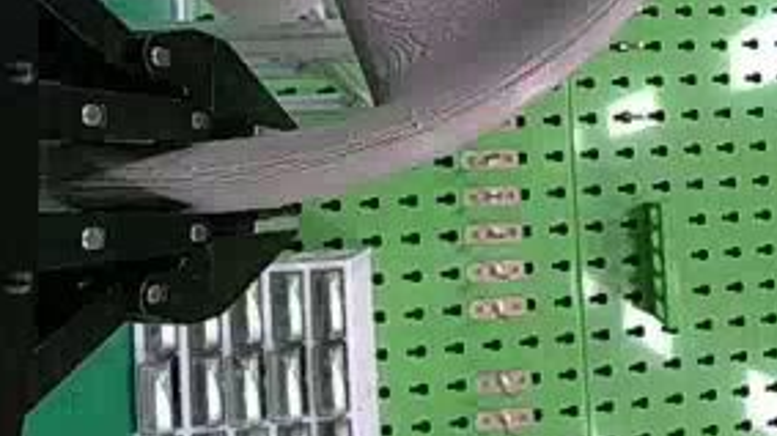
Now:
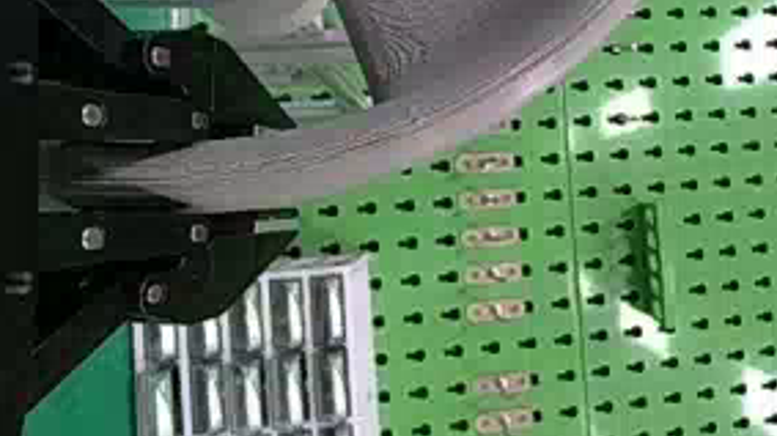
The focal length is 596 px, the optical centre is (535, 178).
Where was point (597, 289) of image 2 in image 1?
[599, 288]
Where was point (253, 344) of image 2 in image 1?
[254, 336]
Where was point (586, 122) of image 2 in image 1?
[591, 119]
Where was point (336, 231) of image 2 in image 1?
[338, 226]
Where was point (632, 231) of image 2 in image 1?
[637, 231]
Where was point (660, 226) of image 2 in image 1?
[664, 225]
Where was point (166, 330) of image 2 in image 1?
[166, 327]
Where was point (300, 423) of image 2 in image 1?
[299, 417]
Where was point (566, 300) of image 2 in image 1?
[569, 298]
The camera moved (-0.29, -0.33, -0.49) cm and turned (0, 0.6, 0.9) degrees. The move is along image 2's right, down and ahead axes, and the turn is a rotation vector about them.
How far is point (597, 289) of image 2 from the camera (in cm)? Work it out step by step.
Match in image 1: (599, 288)
Lens distortion: small
Corrected for the turn = (599, 288) rotated by (0, -0.6, -0.9) degrees = (594, 287)
Shift in x = 594 - 597 = -3 px, too small to triangulate
Depth ~ 82.2 cm
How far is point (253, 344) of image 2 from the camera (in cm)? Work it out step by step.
Match in image 1: (254, 336)
Lens distortion: small
Corrected for the turn = (254, 336) rotated by (0, -0.6, -0.9) degrees = (249, 341)
Shift in x = 249 - 253 = -4 px, too small to triangulate
Depth ~ 61.1 cm
